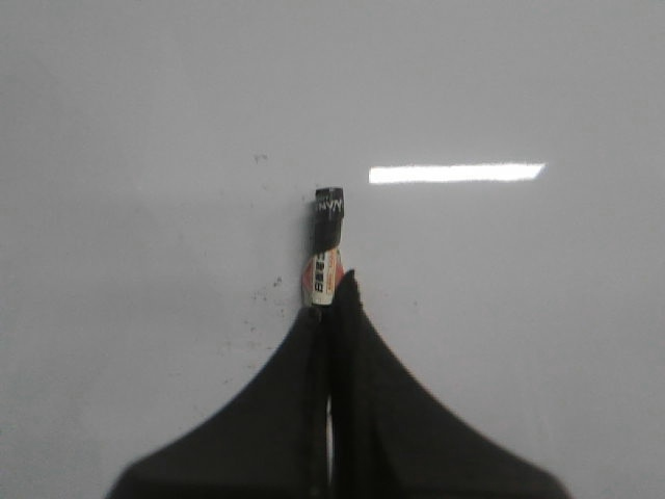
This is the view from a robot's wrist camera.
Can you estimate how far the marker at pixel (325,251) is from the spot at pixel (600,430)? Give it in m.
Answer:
about 0.243 meters
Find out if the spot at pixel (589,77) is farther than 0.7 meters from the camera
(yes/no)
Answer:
no
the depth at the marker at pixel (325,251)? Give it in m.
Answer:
about 0.339 meters
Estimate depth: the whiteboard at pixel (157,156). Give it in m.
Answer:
about 0.365 meters
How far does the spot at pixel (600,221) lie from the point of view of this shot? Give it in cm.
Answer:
about 36.4 centimeters
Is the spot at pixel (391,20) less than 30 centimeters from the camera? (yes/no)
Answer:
no
